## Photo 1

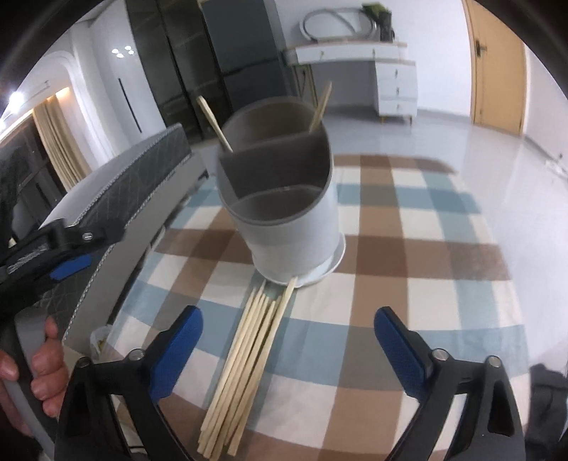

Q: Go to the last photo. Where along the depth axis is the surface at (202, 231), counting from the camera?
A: 0.364 m.
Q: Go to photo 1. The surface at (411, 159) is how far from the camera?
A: 0.395 m.
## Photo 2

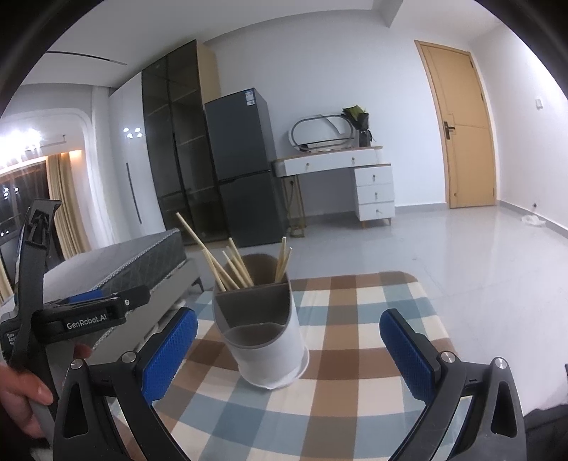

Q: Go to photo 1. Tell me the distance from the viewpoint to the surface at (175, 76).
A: 1.327 m.
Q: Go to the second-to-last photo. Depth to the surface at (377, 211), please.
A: 0.310 m.
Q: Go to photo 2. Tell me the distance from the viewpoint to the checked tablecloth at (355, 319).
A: 0.397 m.
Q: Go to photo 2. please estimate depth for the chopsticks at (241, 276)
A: 0.315 m.
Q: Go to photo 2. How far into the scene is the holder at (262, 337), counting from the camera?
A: 0.263 m.
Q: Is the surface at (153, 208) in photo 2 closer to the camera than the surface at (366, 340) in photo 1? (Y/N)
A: N.
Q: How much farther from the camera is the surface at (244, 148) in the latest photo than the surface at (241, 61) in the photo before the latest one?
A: 0.490 m.
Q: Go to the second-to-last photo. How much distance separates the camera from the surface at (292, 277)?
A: 0.235 m.
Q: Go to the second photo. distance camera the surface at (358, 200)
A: 1.798 m.
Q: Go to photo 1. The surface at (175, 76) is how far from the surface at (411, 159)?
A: 2.108 m.
